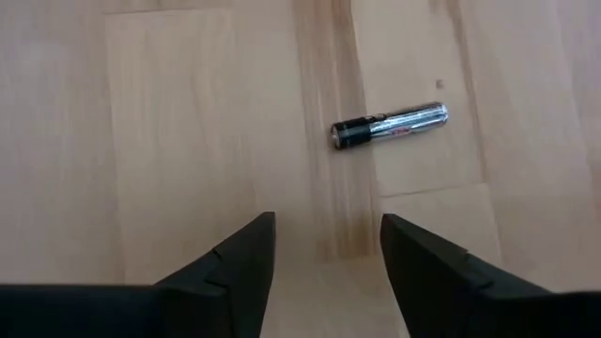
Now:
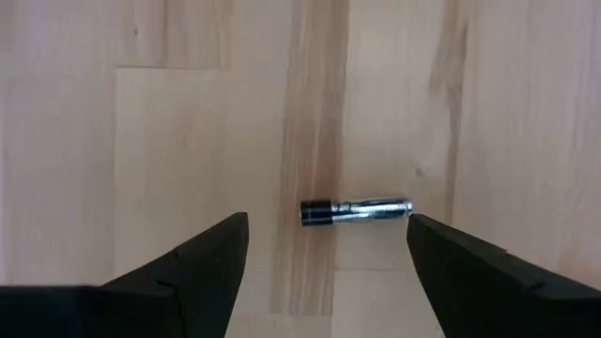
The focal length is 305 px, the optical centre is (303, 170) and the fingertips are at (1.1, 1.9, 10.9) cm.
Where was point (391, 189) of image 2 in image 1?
[418, 101]
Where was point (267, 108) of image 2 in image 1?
[277, 39]
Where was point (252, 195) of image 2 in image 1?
[276, 128]
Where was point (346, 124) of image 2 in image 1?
[359, 49]
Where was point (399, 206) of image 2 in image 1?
[436, 112]
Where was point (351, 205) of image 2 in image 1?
[388, 117]
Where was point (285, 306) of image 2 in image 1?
[333, 250]
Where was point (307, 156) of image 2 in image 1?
[327, 82]
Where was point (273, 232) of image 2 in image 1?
[306, 164]
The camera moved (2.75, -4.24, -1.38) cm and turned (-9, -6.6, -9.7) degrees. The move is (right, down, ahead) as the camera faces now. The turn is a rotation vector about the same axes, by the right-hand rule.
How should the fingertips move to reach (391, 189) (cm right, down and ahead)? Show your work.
In image 1: (418, 101)
Lens distortion: small
Without the rotation = (418, 101) rotated by (9, 6.6, 9.7) degrees = (482, 69)
Disparity in y = 69 − 189 = -120 px
Pixels from centre = 69 − 170 = -101 px
Depth = (focal length × move down − pixels from centre × move ahead) ÷ disparity = (305 × (-4.24) − (-101) × (-1.38)) ÷ (-120) = (-1293.2 − 139.38) ÷ (-120) = -1432.58 ÷ (-120) = 11.9 cm
Right of the camera = (x − centre x) × depth ÷ focal length = (391 − 303) × 11.9 ÷ 305 = 3.4 cm
Down from the camera = (y − centre y) × depth ÷ focal length = (189 − 170) × 11.9 ÷ 305 = 0.7 cm
Offset = (right, down, depth) − fingertips = (3.4, 0.7, 11.9) − (1.1, 1.9, 10.9) = (2.3, -1.2, 1.0) cm
Is that point where the fingertips would close? maybe
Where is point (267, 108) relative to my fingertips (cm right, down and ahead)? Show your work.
In image 1: (277, 39)
Lens distortion: small
Without the rotation = (277, 39) rotated by (9, 6.6, 9.7) degrees = (340, -22)
Disparity in y = -22 − 108 = -130 px
Pixels from centre = -22 − 170 = -192 px
Depth = (focal length × move down − pixels from centre × move ahead) ÷ disparity = (305 × (-4.24) − (-192) × (-1.38)) ÷ (-130) = (-1293.2 − 264.96) ÷ (-130) = -1558.16 ÷ (-130) = 12.0 cm
Right of the camera = (x − centre x) × depth ÷ focal length = (267 − 303) × 12.0 ÷ 305 = -1.4 cm
Down from the camera = (y − centre y) × depth ÷ focal length = (108 − 170) × 12.0 ÷ 305 = -2.4 cm
Offset = (right, down, depth) − fingertips = (-1.4, -2.4, 12.0) − (1.1, 1.9, 10.9) = (-2.5, -4.3, 1.1) cm
Is that point where the fingertips would close? no
